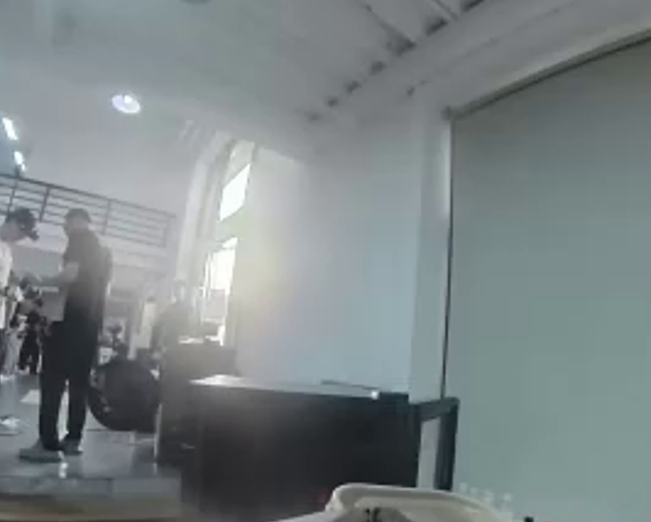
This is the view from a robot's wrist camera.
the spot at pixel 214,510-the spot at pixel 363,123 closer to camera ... the spot at pixel 214,510
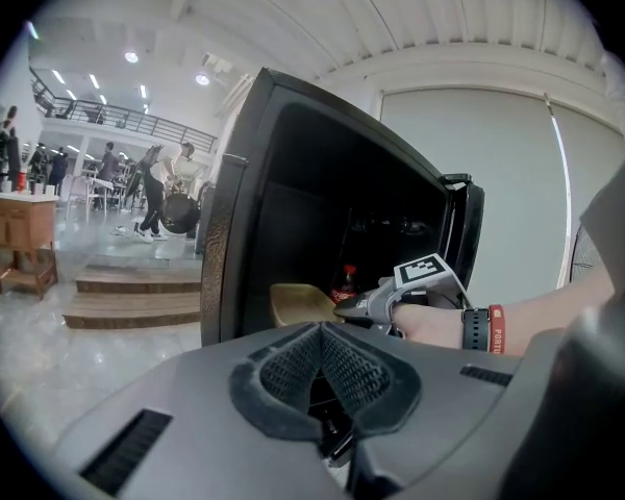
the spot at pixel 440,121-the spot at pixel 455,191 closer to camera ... the spot at pixel 455,191
